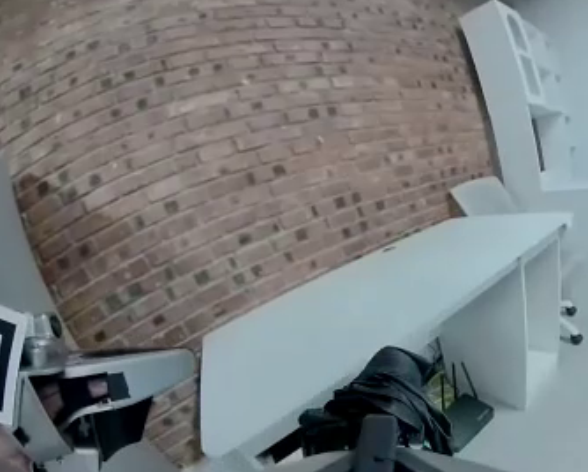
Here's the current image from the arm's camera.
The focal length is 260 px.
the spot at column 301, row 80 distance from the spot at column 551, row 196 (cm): 136.0
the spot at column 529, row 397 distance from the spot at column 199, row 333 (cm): 129.5
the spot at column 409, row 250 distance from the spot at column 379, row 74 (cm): 81.9
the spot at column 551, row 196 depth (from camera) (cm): 103.3
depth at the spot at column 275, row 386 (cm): 38.5
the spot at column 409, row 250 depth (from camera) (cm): 86.4
